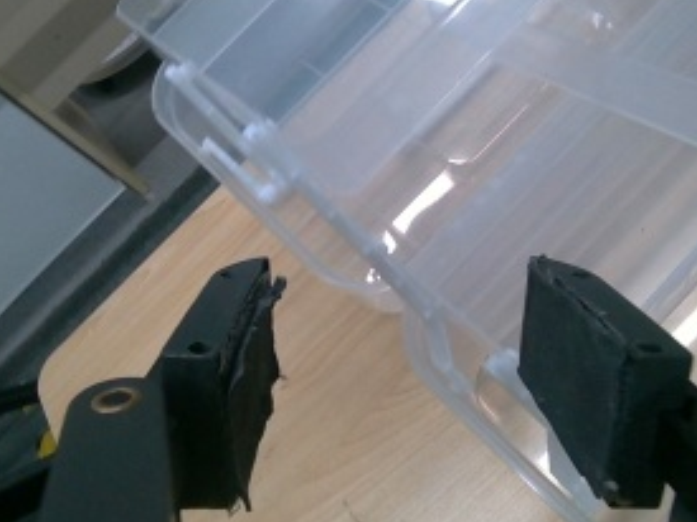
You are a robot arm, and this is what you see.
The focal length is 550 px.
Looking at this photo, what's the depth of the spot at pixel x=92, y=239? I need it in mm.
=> 1382 mm
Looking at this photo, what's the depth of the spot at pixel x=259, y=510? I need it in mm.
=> 313 mm
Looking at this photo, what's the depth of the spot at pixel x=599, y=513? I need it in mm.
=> 247 mm
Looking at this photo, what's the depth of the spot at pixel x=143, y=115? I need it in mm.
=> 1613 mm
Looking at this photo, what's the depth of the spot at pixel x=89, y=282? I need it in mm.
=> 1392 mm
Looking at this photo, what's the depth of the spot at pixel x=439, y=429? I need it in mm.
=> 293 mm
